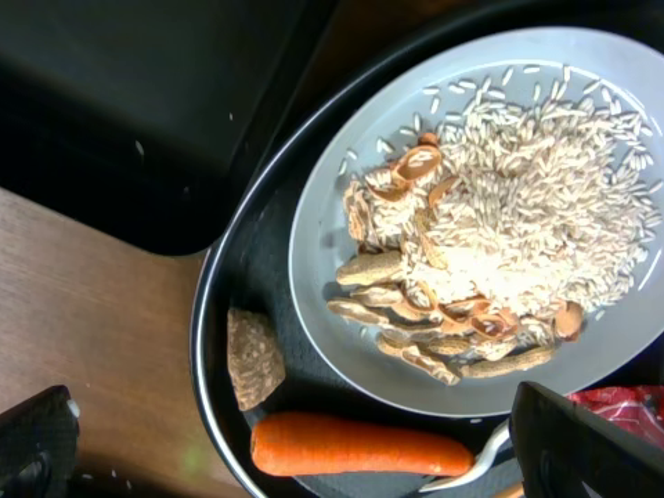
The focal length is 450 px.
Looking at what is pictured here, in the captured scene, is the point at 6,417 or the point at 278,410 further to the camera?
the point at 278,410

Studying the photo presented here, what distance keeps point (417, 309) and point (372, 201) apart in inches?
2.25

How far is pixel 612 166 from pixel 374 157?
4.10 inches

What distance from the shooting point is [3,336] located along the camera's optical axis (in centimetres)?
23.5

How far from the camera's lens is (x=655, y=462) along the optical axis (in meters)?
0.07

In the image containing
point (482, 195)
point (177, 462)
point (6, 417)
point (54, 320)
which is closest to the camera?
point (6, 417)

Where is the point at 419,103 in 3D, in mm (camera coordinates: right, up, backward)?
(36, 61, -189)

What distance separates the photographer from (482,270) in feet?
0.66

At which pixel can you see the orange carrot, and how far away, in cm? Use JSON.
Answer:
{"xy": [360, 446], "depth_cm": 25.0}

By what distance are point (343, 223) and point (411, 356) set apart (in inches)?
3.26

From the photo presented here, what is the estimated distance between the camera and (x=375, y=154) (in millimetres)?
198

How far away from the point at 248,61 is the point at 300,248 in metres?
0.08

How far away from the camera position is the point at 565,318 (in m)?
0.24

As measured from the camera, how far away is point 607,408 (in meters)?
0.26

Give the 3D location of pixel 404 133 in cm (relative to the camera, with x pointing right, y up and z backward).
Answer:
(3.1, 4.9, -19.5)

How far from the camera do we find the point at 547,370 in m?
0.25

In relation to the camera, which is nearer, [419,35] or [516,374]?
[419,35]

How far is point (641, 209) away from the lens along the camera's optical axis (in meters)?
0.22

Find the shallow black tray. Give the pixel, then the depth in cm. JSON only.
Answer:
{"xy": [62, 112], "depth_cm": 18.2}
